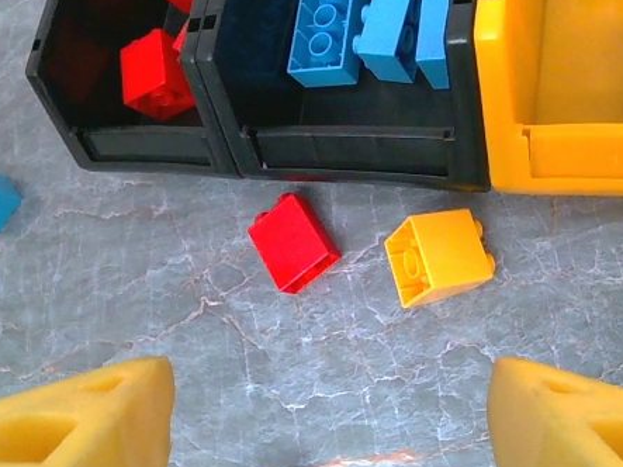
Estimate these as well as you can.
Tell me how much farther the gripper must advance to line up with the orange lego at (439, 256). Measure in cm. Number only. 11.7
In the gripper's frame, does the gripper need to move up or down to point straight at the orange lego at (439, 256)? down
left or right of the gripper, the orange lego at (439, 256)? right
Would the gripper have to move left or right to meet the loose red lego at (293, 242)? left
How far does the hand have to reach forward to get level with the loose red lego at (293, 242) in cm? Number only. 15.8
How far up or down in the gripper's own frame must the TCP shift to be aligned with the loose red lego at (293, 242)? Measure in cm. 7.2 down
